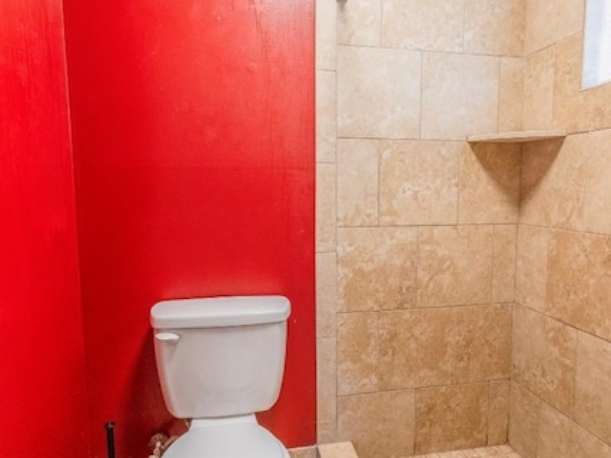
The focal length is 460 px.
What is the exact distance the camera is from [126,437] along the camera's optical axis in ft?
5.69

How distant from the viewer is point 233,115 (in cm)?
168

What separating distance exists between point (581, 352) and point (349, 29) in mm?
1448

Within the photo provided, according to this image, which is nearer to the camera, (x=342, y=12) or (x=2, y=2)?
(x=2, y=2)

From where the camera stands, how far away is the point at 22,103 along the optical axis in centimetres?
127

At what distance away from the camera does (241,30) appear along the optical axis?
1.66 meters

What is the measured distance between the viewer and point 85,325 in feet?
5.51

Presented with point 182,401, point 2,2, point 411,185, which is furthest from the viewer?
point 411,185

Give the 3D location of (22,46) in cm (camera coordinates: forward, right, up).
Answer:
(128, -75, 48)

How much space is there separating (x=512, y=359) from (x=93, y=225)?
1783 mm

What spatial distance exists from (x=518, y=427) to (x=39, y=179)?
2044mm

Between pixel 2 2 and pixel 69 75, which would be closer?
pixel 2 2

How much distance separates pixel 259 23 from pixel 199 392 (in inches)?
50.7

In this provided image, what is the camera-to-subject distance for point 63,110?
158 centimetres

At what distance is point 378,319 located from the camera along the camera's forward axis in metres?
1.86

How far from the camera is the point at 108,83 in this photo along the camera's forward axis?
5.32 feet

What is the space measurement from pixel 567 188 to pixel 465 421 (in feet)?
3.51

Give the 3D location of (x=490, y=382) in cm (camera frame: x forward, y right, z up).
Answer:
(197, 81, -68)

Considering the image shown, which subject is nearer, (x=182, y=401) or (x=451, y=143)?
(x=182, y=401)

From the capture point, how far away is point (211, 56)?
1.66 meters

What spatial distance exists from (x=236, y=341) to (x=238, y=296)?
0.22 meters

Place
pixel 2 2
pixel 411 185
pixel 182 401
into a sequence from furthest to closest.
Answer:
pixel 411 185
pixel 182 401
pixel 2 2

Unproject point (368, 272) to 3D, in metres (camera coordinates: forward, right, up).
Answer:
(1.83, 0.25, -0.18)
